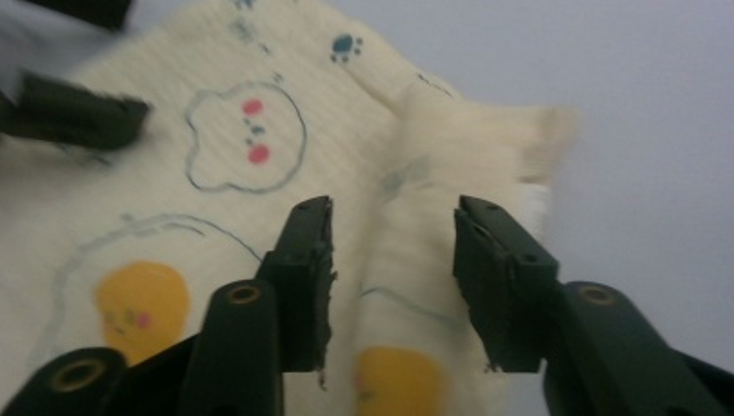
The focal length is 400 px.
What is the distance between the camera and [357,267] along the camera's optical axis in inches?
5.52

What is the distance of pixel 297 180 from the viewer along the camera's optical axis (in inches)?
6.06

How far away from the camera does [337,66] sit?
18.1 cm

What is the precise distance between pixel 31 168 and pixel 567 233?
209 mm

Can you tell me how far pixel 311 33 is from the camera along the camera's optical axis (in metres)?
0.189

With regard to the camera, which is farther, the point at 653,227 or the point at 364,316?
the point at 653,227

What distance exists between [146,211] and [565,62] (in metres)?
0.197

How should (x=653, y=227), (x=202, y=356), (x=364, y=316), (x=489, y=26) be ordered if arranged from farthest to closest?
(x=489, y=26), (x=653, y=227), (x=364, y=316), (x=202, y=356)

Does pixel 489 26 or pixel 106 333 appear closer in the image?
pixel 106 333

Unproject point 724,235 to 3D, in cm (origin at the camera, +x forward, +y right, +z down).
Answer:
(15.3, 13.7, 1.0)

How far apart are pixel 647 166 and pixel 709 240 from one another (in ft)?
0.117

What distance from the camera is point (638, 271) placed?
0.144 metres

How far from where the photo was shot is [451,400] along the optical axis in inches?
4.11

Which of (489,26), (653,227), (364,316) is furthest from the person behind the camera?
(489,26)

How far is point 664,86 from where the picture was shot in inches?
7.30

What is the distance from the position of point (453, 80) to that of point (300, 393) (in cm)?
14.2

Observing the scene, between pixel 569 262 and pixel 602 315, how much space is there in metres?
0.090

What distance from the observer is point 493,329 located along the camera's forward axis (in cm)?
7.9

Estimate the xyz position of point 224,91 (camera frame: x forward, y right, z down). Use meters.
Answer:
(0.172, -0.063, -0.051)

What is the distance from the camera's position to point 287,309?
73 mm

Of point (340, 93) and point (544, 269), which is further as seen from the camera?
point (340, 93)

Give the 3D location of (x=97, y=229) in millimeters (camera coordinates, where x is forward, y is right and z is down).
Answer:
(142, -99, 8)

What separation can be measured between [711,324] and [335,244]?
0.436ft
